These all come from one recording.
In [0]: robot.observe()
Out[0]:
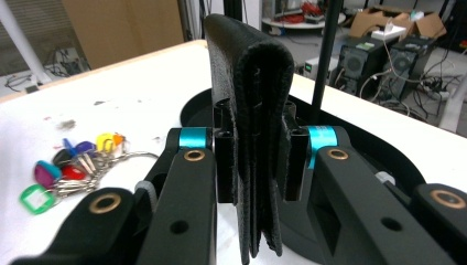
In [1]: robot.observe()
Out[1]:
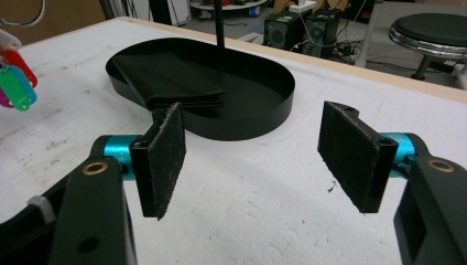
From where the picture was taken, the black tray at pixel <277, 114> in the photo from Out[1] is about 10.2in away.
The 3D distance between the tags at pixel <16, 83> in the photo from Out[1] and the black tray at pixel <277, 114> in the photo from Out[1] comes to 10.9in.
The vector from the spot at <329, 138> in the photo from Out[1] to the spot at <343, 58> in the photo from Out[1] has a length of 75.7in.
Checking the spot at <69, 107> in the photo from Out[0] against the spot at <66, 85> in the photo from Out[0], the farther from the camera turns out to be the spot at <66, 85> in the photo from Out[0].
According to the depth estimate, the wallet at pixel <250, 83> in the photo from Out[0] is 3.1in from the camera.
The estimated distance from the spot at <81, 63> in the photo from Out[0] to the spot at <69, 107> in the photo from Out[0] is 67.2in.
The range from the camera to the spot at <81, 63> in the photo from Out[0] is 70.7in.
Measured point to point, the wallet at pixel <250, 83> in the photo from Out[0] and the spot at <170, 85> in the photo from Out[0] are 15.8in apart.
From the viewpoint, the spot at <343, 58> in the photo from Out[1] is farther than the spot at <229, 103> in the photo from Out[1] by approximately 57.4in.
